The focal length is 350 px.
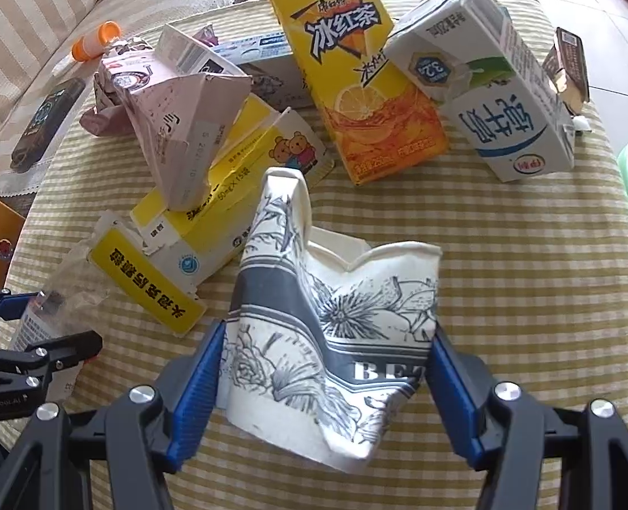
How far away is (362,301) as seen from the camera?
11.2 centimetres

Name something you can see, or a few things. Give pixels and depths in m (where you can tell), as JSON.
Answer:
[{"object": "bottle", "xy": [39, 316]}, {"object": "crumpled paper cup", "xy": [333, 311], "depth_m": 0.112}, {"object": "yellow iced tea carton", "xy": [356, 84], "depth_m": 0.164}, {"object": "torn yellow box", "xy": [214, 197], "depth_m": 0.184}, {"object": "white milk carton", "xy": [498, 95], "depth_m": 0.133}, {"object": "sofa", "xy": [45, 11]}]

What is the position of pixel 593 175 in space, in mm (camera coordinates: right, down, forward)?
(183, -50, 170)

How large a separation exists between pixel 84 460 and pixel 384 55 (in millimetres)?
207

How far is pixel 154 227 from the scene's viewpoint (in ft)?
0.628

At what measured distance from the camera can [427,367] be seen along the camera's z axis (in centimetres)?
10.4

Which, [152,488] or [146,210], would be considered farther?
[146,210]

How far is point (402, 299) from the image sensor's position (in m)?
0.109

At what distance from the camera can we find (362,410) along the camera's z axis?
0.090m

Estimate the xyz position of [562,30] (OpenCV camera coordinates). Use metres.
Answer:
(0.178, -0.159, 0.162)

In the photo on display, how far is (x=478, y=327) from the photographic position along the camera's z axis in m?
0.162

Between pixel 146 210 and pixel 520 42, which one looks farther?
pixel 146 210

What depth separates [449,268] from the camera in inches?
6.96

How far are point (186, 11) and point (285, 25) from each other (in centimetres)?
53.9

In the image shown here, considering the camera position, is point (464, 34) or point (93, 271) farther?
point (93, 271)

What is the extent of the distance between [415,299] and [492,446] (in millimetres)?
55

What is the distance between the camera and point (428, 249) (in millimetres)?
115

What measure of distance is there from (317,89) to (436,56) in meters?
0.064
